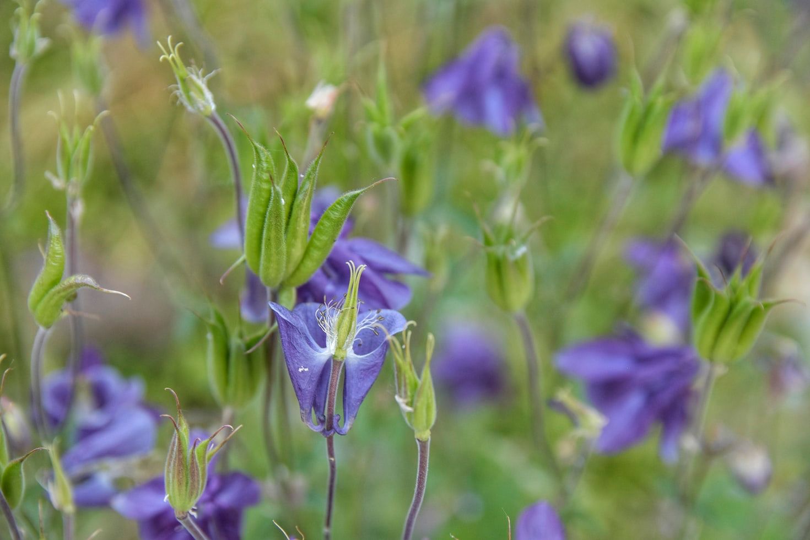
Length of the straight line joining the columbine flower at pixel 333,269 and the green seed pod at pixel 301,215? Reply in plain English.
Roughly 35 millimetres in a straight line.
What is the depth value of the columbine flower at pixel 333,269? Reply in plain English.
Estimated at 255 millimetres.
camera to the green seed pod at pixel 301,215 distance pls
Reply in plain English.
About 222 millimetres from the camera.
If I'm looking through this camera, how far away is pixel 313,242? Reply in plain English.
About 224 millimetres from the camera.
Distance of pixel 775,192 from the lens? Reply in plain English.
It's about 356 millimetres away.
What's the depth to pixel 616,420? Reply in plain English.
It's roughly 314 millimetres from the lens.
